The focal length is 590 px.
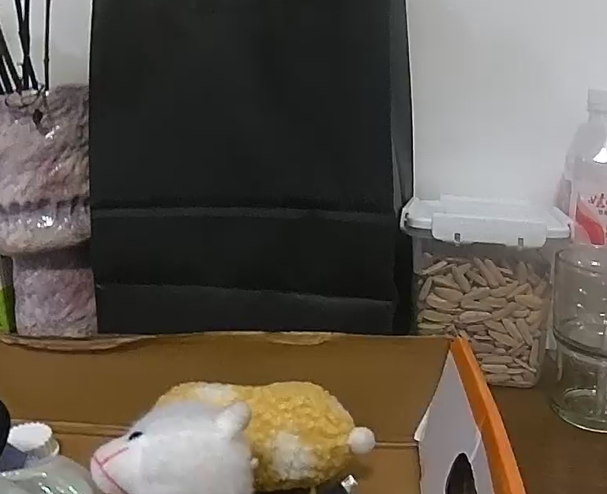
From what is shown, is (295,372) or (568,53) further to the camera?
(568,53)

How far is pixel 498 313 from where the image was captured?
1.290 ft

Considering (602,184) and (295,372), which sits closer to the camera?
(295,372)

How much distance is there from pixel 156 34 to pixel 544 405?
0.399m

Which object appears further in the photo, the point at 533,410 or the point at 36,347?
the point at 533,410

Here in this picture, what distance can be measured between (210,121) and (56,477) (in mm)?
300

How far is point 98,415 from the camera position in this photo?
34.2 centimetres

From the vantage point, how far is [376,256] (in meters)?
0.404

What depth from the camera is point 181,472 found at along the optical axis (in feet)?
0.645

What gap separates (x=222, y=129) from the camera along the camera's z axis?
1.411 feet

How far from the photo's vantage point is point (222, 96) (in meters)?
0.427

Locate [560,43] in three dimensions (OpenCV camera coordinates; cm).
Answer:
(21.0, -18.1, 44.3)

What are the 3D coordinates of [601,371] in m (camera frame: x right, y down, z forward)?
(0.197, 0.074, 0.347)

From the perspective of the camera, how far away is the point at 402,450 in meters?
0.317

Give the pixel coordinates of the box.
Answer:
[192, 371]

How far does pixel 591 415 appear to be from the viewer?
34.2 cm

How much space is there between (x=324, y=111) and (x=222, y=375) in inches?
7.56

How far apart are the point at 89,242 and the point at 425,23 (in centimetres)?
35.2
